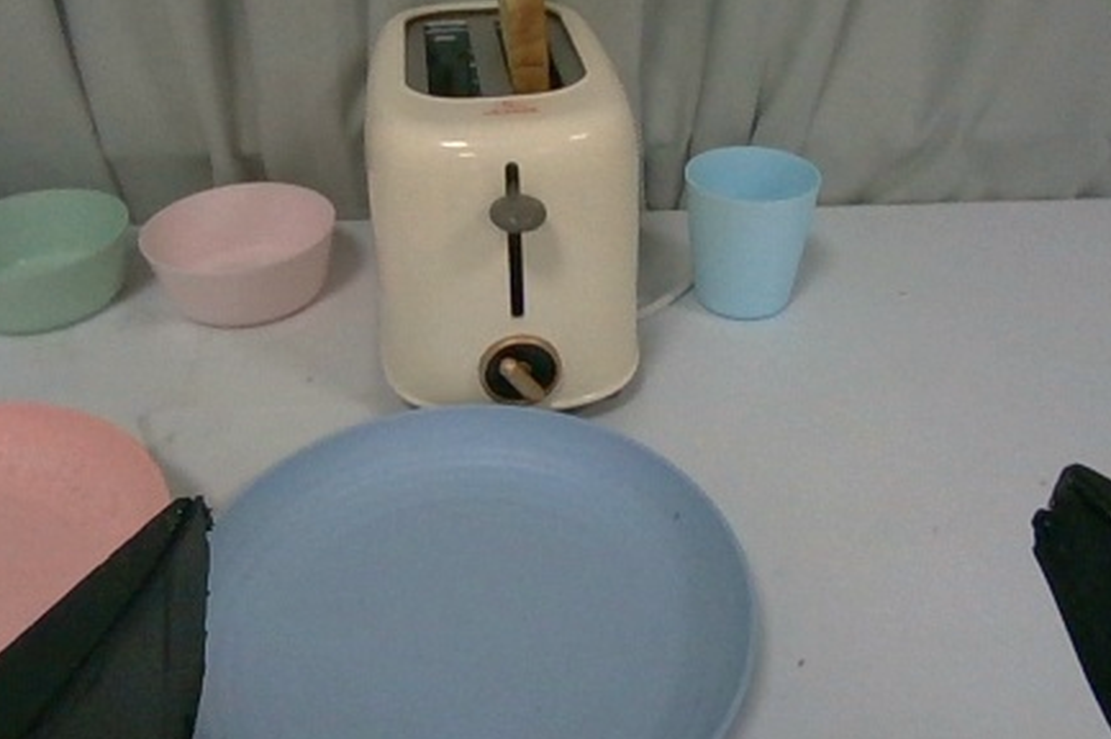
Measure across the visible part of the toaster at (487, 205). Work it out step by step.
Actual size ~ 12.6 cm
Endpoints: (370, 205), (637, 205)
Size in pixels = 637 - 370 = 267 px
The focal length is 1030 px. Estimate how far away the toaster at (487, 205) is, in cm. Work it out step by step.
Distance from the camera = focal length * actual size / size in pixels = 1030 * 12.6 / 267 = 48.6 cm
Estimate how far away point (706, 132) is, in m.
0.68
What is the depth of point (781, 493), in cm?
48.2
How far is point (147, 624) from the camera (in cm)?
8.3
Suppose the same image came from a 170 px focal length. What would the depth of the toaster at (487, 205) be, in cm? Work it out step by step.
Distance from the camera = focal length * actual size / size in pixels = 170 * 12.6 / 267 = 8.0 cm
